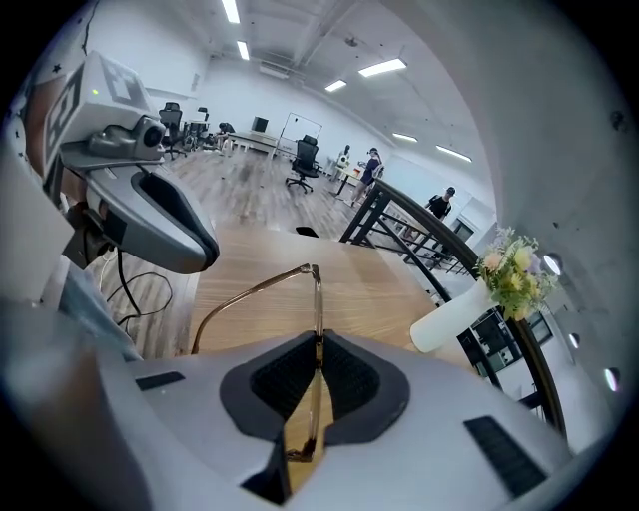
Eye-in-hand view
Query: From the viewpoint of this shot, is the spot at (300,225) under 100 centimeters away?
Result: no
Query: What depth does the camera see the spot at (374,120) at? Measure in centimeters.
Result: I'd say 408.3 centimeters.
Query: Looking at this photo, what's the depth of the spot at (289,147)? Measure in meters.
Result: The camera is 4.349 meters from the spot at (289,147).
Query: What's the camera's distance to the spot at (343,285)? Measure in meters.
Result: Its depth is about 0.394 meters.
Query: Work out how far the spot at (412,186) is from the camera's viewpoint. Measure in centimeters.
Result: It's about 431.6 centimeters away.
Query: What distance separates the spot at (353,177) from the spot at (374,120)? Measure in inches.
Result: Roughly 118.0 inches.
